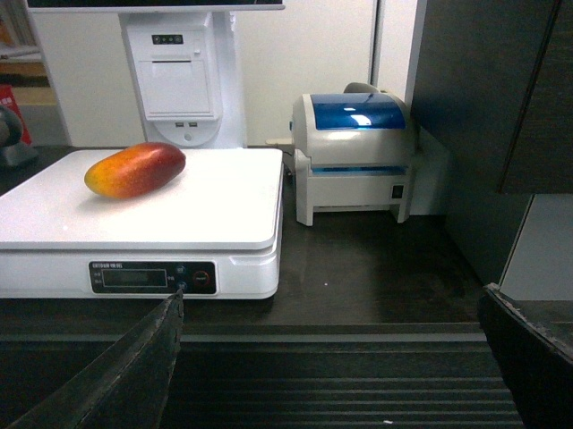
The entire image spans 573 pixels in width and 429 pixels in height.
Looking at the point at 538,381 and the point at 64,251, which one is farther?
the point at 64,251

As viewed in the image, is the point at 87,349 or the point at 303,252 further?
the point at 303,252

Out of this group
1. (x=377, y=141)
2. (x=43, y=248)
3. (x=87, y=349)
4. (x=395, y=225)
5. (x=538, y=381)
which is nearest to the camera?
(x=538, y=381)

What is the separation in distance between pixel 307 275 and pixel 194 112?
34.9cm

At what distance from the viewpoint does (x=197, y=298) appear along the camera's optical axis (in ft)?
1.241

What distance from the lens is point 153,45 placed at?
1.821ft

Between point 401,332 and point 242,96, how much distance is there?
48.6 cm

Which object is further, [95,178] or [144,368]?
[95,178]

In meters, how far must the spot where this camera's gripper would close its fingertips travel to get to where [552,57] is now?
0.243

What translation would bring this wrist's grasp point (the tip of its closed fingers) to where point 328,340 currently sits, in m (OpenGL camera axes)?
(0.029, -0.105, -0.290)

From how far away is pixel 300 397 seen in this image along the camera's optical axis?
43.2 centimetres

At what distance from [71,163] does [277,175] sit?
322mm

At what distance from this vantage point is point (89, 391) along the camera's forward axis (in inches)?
2.64

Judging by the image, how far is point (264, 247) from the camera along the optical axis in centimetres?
36.5

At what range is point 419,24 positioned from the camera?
0.476m

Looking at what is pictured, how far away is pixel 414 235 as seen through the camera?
0.530m

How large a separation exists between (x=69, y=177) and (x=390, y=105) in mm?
465

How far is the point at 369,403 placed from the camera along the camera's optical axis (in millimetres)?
441

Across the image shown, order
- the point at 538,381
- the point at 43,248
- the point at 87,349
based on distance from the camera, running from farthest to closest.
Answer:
the point at 87,349 > the point at 43,248 > the point at 538,381

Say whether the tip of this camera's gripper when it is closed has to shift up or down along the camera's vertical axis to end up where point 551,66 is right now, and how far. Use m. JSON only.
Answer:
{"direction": "up", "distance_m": 0.125}

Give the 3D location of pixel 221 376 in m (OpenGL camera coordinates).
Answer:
(-0.081, -0.178, -0.416)

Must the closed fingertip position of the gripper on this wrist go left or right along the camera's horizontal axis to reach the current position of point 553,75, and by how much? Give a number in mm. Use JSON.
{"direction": "right", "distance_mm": 163}

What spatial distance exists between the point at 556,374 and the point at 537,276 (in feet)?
1.240

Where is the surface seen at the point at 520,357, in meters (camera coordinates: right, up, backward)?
(0.051, -0.030, -0.081)

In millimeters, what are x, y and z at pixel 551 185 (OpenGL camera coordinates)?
(198, 29, -277)

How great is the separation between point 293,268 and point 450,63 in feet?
0.953

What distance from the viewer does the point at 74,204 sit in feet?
1.412
